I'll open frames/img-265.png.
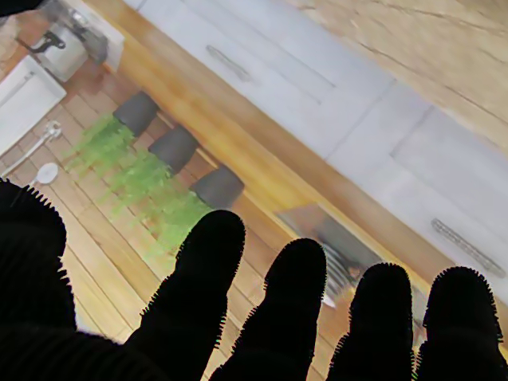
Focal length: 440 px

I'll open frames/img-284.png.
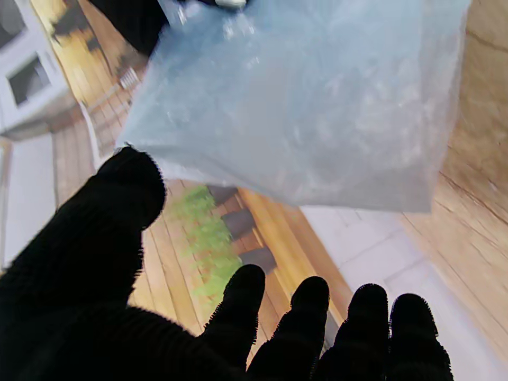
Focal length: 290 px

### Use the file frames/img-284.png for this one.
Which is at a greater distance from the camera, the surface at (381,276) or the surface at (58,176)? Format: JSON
{"estimate": "surface at (58,176)"}

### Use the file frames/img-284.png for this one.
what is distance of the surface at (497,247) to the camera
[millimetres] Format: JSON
{"estimate_mm": 223}

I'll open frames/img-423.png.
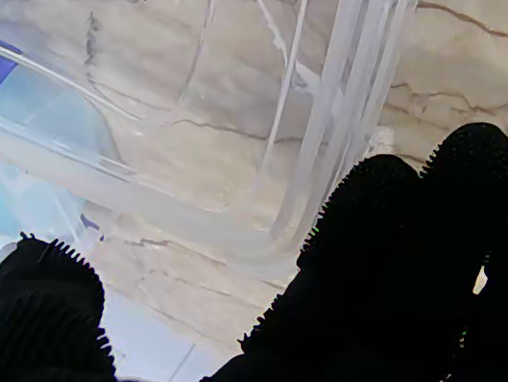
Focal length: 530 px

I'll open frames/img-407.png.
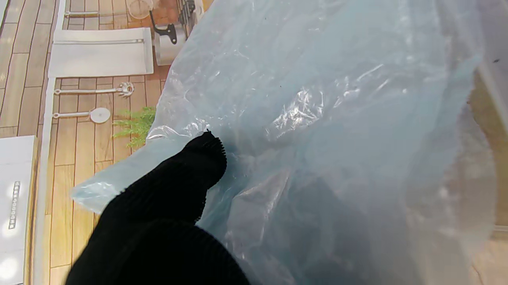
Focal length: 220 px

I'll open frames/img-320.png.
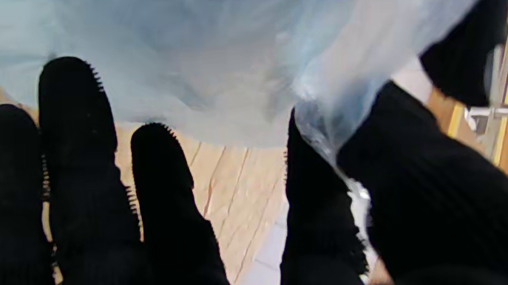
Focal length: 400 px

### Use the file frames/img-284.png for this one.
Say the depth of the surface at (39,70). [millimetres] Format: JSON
{"estimate_mm": 834}

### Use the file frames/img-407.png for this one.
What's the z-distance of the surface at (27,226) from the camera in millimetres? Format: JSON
{"estimate_mm": 303}

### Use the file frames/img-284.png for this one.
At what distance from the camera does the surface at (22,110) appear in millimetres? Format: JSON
{"estimate_mm": 814}

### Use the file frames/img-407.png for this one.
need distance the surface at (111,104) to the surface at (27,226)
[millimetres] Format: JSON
{"estimate_mm": 220}

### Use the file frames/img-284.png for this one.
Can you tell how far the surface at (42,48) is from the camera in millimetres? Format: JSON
{"estimate_mm": 845}

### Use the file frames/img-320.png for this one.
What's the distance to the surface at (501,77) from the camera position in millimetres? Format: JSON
{"estimate_mm": 561}

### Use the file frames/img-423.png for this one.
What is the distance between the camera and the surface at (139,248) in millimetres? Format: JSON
{"estimate_mm": 421}

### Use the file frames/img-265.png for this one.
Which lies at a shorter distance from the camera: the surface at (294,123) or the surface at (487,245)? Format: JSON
{"estimate": "surface at (487,245)"}

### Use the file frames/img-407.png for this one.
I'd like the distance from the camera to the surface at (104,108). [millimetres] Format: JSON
{"estimate_mm": 382}

